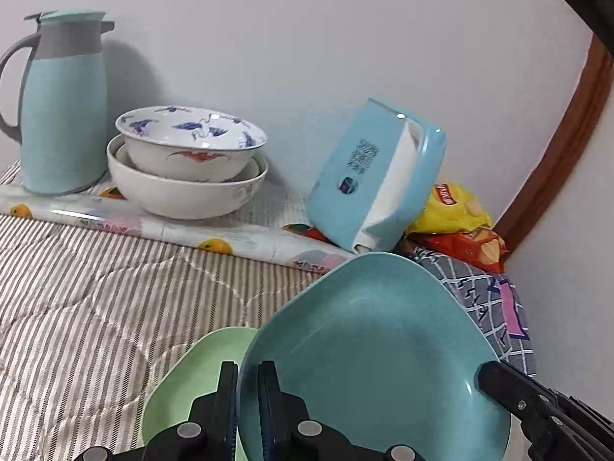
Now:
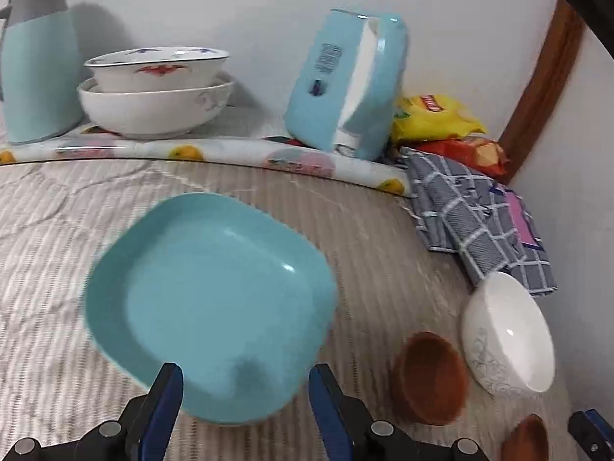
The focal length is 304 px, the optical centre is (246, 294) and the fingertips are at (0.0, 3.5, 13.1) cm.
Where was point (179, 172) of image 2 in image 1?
[207, 265]
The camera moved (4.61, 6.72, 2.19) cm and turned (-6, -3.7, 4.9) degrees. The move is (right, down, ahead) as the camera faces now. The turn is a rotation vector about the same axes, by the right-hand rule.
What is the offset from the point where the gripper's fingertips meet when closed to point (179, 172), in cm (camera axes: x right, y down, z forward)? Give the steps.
Same point in image 1: (207, 265)
Lens distortion: too large to triangulate
Estimated depth ≈ 29.8 cm
Right of the camera ≈ -7.1 cm
Down from the camera ≈ -12.9 cm
Offset = (right, down, depth) − fingertips = (-7.1, -12.9, 29.8) − (0.0, 3.5, 13.1) = (-7.1, -16.4, 16.7) cm
Would the fingertips close on that exact spot? no
